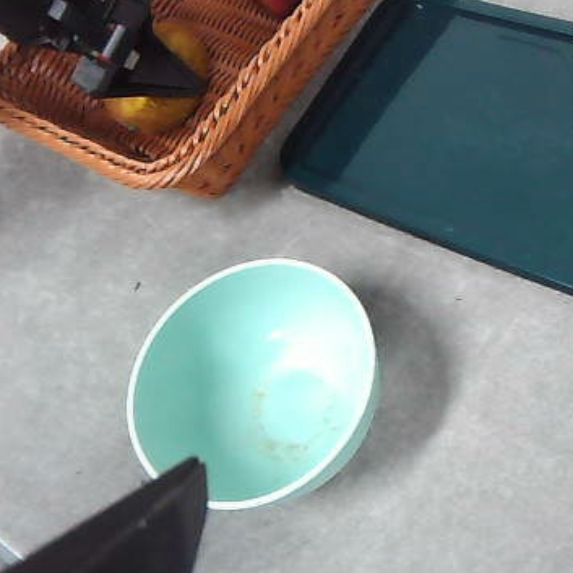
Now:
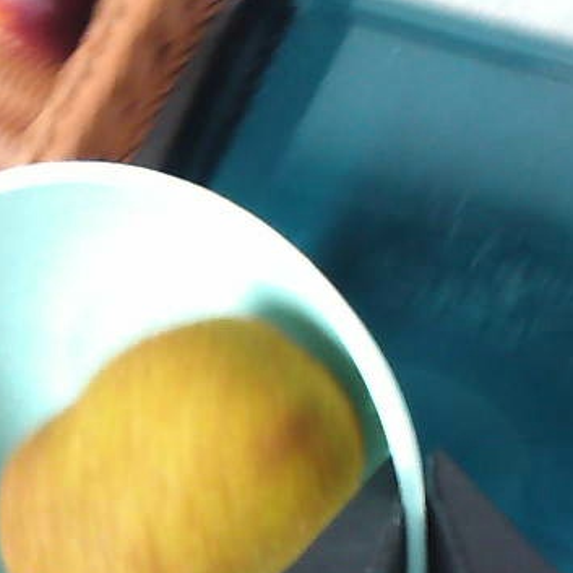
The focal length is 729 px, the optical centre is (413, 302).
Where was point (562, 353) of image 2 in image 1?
[541, 162]
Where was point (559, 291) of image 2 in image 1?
[542, 134]
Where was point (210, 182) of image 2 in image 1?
[354, 88]
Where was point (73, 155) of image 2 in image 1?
[299, 39]
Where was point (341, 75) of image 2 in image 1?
[434, 37]
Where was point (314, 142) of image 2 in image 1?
[415, 68]
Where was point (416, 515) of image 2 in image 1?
moved
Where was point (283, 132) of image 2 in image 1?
[398, 63]
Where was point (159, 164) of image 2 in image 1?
[326, 80]
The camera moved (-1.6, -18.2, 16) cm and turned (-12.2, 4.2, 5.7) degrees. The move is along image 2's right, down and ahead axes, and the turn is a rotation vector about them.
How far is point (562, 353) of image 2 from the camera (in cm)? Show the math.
Match in image 1: (541, 162)
Lens distortion: small
Corrected for the turn = (541, 162) rotated by (12.2, -4.2, -5.7) degrees = (470, -16)
Parallax in y = -16 - 353 = -369 px
Pixels from centre = -16 - 302 = -318 px
Depth = (focal length · move down - pixels from centre · move ahead) / parallax = (729 · (-18.2) - (-318) · 16) / (-369) = (-13267.8 - (-5088)) / (-369) = -8179.8 / (-369) = 22.2 cm
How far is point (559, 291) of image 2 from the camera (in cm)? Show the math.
Match in image 1: (542, 134)
Lens distortion: small
Corrected for the turn = (542, 134) rotated by (12.2, -4.2, -5.7) degrees = (469, -48)
Parallax in y = -48 - 291 = -339 px
Pixels from centre = -48 - 302 = -350 px
Depth = (focal length · move down - pixels from centre · move ahead) / parallax = (729 · (-18.2) - (-350) · 16) / (-339) = (-13267.8 - (-5600)) / (-339) = -7667.8 / (-339) = 22.6 cm
